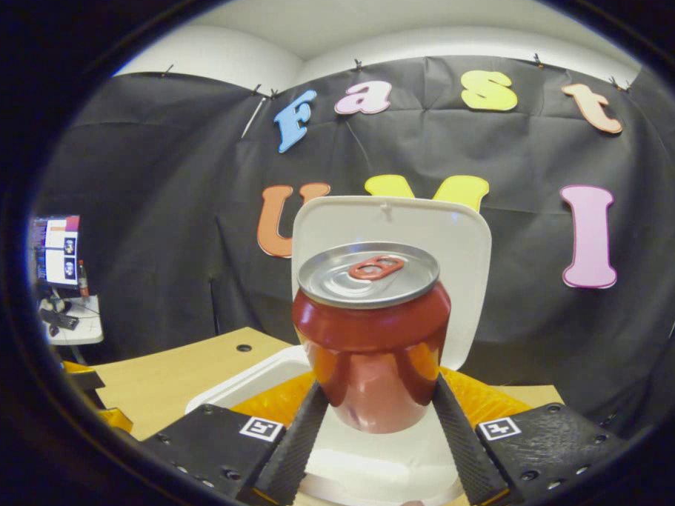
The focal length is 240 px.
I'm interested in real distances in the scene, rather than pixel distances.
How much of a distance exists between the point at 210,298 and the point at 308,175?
32.30 inches

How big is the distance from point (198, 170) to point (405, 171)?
1.013 m

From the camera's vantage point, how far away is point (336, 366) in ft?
0.274

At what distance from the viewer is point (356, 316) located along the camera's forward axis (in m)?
0.075

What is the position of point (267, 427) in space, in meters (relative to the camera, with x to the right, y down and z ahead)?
(-0.032, 0.075, 0.065)

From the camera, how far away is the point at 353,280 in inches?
3.40

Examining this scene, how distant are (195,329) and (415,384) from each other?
124.9 cm

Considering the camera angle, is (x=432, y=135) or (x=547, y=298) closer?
(x=547, y=298)

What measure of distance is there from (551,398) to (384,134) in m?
1.065

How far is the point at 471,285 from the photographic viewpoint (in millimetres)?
182

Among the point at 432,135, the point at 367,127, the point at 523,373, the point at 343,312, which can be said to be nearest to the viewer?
the point at 343,312

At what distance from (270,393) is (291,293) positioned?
0.726 meters

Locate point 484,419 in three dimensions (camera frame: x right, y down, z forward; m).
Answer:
(0.058, 0.081, 0.060)

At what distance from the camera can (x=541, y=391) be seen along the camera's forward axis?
366 mm

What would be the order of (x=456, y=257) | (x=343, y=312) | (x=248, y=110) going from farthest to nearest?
1. (x=248, y=110)
2. (x=456, y=257)
3. (x=343, y=312)

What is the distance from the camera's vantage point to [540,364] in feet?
1.255

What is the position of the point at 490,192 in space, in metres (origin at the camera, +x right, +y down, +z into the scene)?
(0.381, -0.183, 0.491)

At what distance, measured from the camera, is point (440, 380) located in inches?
4.16

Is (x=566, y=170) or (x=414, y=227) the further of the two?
(x=566, y=170)

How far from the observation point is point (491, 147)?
49.0 centimetres

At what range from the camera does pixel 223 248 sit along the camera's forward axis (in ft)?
3.408

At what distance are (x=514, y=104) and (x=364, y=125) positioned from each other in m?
0.520

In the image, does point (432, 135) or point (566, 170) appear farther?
point (432, 135)
